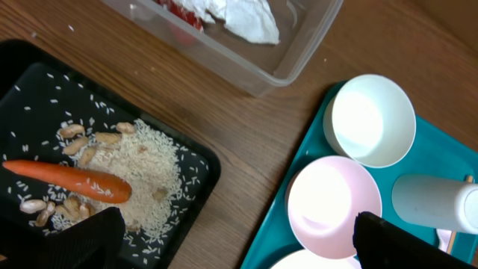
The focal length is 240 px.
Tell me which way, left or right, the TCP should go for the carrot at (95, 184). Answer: left
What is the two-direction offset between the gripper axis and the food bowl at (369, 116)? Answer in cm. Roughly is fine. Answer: In the tool frame, pointing the fingers straight at the food bowl at (369, 116) calls for a shift of 19 cm to the right and 6 cm down.
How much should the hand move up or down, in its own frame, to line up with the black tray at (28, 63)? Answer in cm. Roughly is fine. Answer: In the gripper frame, the vertical correction needed to align with the black tray at (28, 63) is 2 cm up.
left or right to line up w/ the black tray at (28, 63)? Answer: Pretty sure it's left.
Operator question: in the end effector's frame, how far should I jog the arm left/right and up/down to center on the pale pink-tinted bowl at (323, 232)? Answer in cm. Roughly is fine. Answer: You'd move 11 cm to the right and 19 cm down.
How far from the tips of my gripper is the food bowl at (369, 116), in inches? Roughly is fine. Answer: Around 13 in to the food bowl at (369, 116).
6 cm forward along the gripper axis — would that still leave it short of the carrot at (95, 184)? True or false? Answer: True.
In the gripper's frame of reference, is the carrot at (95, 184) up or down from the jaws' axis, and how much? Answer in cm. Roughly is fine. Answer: The TCP, moving up or down in gripper coordinates to center on the carrot at (95, 184), needs to go 9 cm down.
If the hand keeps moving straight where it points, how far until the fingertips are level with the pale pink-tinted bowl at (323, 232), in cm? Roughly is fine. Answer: 16 cm forward.
